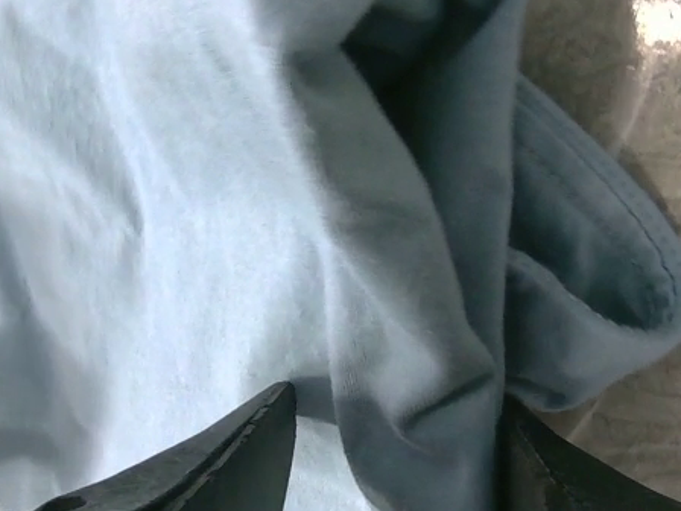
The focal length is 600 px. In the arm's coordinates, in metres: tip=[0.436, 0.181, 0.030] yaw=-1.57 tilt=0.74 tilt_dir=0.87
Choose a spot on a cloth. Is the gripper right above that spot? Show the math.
Cloth: pixel (207, 180)
Spot straight below the gripper: (386, 396)
Error right in the image ~ -0.045 m
Error up in the image ~ 0.050 m
Image right, in the arm's axes = (cos(yaw), sin(yaw)) = (cos(-1.57), sin(-1.57)) = (0.001, -1.000)
Image up, in the arm's axes = (-sin(yaw), cos(yaw)) = (1.000, 0.001)
Move = error right * image right + error up * image up = -0.045 * (0.001, -1.000) + 0.050 * (1.000, 0.001) = (0.050, 0.045) m
Target = tip + move = (0.436, 0.181) + (0.050, 0.045) = (0.486, 0.226) m
Length of the move = sqrt(0.050**2 + 0.045**2) = 0.067 m
Lined up (within 0.02 m)? 0.067 >= 0.02, so no
